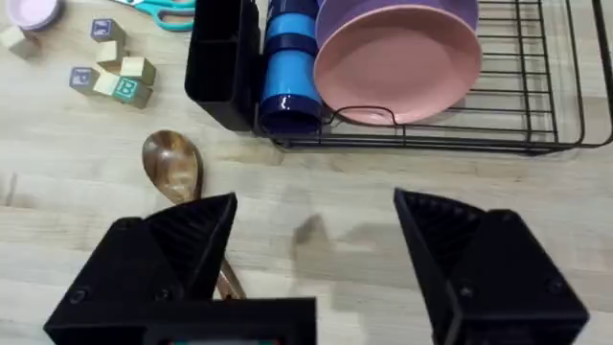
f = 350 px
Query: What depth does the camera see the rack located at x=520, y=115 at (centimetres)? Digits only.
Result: 47.6
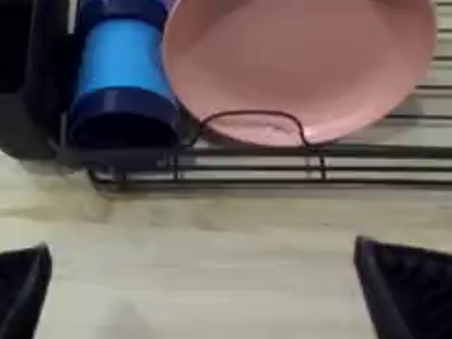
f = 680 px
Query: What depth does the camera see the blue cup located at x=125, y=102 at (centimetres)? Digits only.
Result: 44.0
